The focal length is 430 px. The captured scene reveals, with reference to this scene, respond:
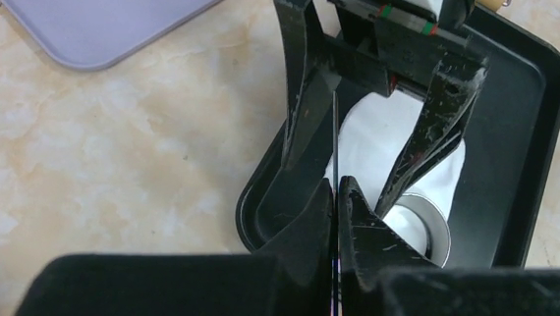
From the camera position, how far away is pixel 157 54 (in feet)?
1.29

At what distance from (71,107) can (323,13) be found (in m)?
0.25

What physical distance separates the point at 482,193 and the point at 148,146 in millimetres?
305

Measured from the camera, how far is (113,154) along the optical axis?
36.3 cm

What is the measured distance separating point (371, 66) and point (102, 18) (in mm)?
263

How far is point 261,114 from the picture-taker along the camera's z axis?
0.39 meters

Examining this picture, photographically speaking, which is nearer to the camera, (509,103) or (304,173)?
(304,173)

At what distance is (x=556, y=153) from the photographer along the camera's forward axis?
0.41 meters

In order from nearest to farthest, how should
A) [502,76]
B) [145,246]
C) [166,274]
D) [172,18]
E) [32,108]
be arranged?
[166,274], [145,246], [32,108], [172,18], [502,76]

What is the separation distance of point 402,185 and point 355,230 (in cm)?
16.3

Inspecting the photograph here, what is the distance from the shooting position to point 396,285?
0.04m

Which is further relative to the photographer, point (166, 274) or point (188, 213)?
point (188, 213)

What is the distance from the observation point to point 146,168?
363 millimetres

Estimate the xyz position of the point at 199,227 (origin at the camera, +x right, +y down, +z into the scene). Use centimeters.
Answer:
(-6.2, 5.4, 35.3)

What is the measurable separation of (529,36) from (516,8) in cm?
6.6

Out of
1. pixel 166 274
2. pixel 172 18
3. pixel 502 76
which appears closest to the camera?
pixel 166 274

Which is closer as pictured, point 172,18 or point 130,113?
point 130,113

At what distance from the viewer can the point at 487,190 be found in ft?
1.27

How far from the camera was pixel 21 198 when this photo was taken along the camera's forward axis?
1.136ft

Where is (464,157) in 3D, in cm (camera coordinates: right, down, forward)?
(17.7, 0.0, 38.9)

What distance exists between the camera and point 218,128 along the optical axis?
38.0 centimetres

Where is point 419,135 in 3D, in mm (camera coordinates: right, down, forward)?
(76, -12, 224)

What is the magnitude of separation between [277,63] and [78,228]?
21.4 cm
